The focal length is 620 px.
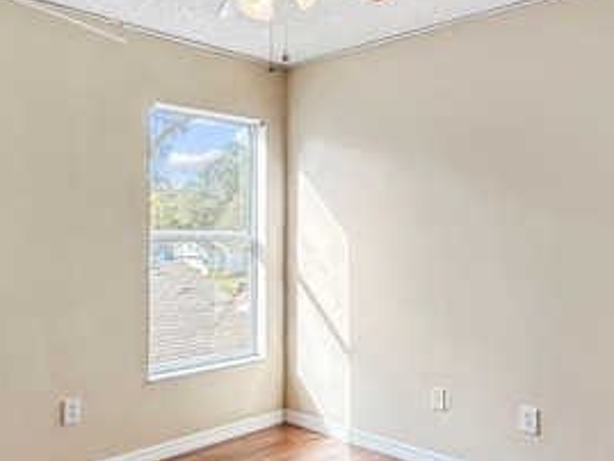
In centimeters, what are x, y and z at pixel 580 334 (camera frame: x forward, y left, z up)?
(301, -128, -49)

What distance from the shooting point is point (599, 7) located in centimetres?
300

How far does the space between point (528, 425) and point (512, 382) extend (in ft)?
0.72

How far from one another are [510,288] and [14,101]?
2654 millimetres

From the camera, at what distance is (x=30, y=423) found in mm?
3017

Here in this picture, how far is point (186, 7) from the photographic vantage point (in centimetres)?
319

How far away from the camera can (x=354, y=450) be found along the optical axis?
12.4 feet

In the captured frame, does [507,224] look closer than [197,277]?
Yes

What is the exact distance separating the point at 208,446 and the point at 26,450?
3.76ft

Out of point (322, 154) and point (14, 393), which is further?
point (322, 154)

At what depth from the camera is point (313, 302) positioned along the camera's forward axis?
4.15 m

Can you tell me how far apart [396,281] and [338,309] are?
478 millimetres

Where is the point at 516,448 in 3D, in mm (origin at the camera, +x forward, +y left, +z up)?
(3228, -1058, -1119)

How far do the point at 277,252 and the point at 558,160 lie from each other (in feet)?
6.27

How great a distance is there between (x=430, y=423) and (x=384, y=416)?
31 cm

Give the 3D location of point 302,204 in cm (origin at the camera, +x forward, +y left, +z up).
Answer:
(422, 5, 17)

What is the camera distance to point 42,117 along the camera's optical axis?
10.1ft

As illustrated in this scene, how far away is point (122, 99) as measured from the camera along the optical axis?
341 cm

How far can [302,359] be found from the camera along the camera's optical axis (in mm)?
4221

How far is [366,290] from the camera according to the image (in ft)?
12.6

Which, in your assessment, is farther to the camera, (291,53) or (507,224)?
(291,53)
